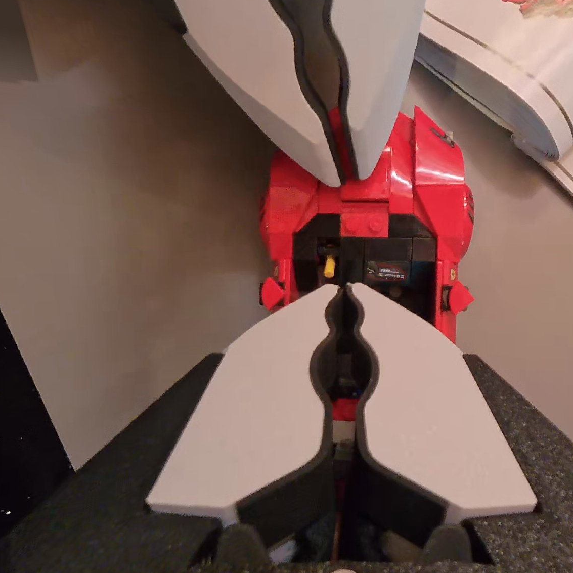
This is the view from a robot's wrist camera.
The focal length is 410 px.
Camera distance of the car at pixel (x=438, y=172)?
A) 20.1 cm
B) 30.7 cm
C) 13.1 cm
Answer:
C)
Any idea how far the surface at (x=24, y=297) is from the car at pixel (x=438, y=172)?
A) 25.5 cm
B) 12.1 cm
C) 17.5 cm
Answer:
C)
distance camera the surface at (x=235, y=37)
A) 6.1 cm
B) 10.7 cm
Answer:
B)
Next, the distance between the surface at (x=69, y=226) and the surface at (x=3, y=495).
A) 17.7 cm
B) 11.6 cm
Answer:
B)
